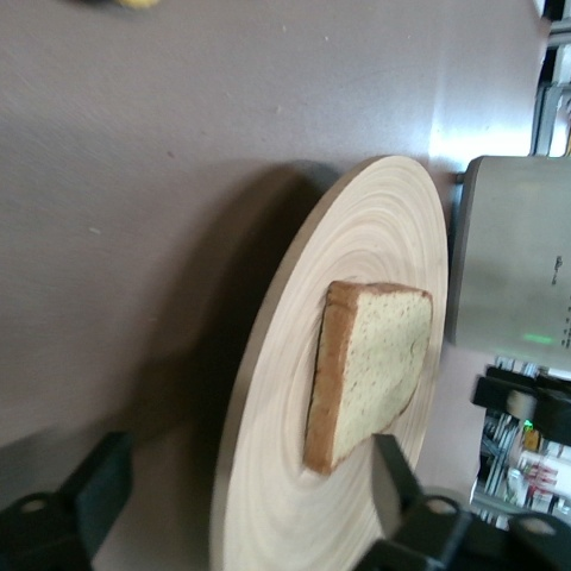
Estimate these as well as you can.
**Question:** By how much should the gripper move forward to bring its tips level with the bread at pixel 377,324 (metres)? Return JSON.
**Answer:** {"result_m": 0.102}

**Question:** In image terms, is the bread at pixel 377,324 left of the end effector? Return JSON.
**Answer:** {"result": false}

